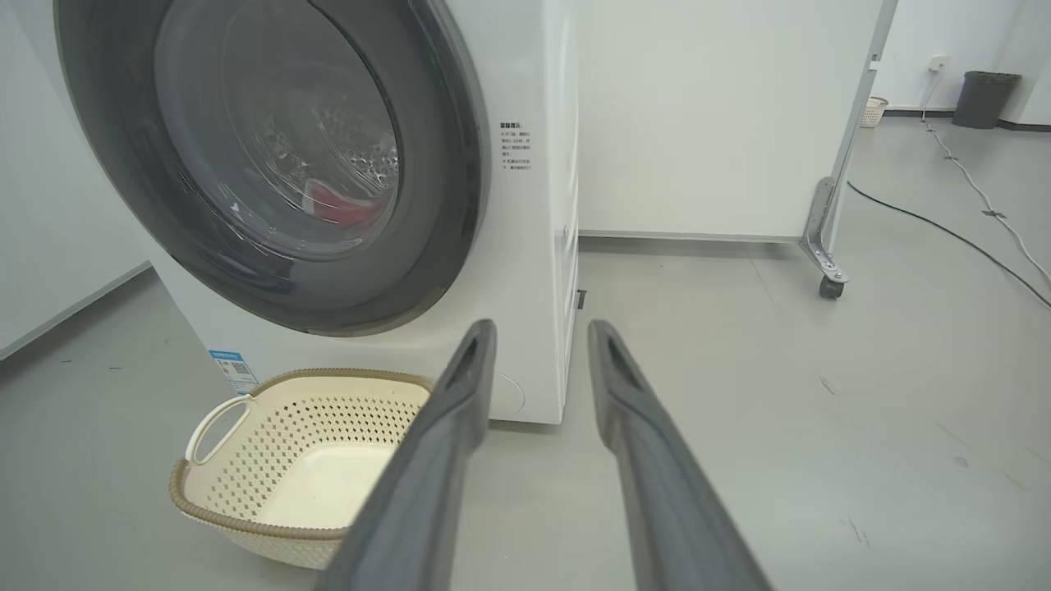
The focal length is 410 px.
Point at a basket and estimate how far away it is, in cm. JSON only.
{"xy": [279, 487], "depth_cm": 54.3}
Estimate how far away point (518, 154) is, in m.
0.374
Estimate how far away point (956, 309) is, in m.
0.776
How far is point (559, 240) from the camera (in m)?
0.455
